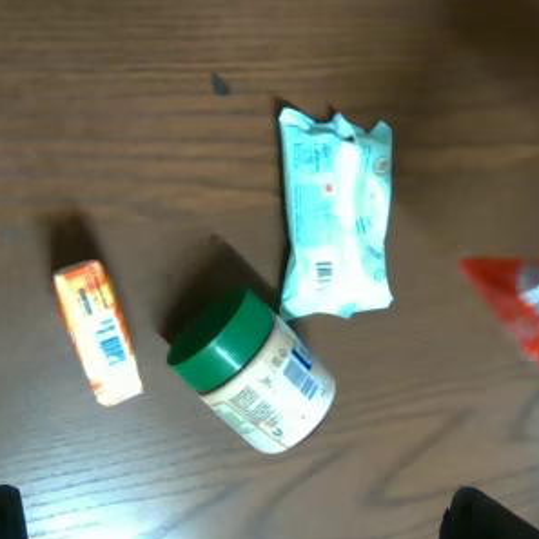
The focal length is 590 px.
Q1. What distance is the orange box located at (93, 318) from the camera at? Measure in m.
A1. 0.304 m

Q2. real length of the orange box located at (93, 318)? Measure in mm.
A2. 74 mm

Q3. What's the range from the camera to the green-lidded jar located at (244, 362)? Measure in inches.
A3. 12.6 in

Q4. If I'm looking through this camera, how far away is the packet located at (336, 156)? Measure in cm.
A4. 37.6 cm

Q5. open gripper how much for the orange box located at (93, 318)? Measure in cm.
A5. 2.8 cm

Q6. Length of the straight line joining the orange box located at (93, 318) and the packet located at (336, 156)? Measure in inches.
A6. 7.3 in

